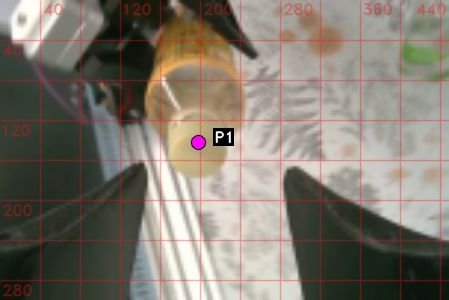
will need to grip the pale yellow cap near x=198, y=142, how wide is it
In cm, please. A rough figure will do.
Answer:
3 centimeters
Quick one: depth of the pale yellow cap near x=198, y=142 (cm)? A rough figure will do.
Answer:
19 centimeters
